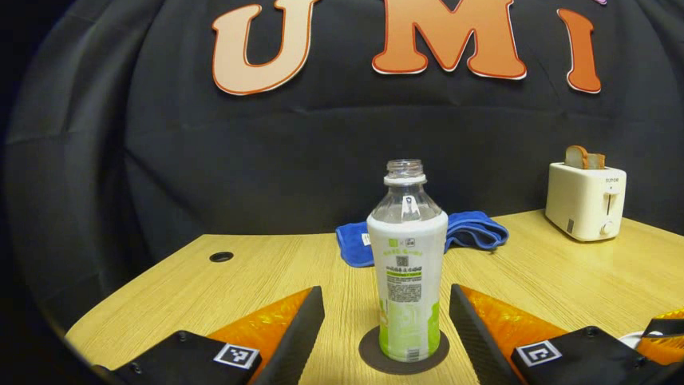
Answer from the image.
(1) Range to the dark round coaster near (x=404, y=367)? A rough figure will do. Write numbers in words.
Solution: Seventeen centimetres
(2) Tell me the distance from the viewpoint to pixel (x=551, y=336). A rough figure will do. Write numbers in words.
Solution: Six centimetres
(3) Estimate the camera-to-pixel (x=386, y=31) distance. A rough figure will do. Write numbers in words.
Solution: Forty-one centimetres
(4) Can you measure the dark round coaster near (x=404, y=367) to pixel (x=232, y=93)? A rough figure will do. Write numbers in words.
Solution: Fifty-nine centimetres
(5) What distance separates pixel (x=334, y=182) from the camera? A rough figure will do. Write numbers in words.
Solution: Fifty-four centimetres
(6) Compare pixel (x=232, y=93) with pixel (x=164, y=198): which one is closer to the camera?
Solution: Pixel (x=232, y=93)
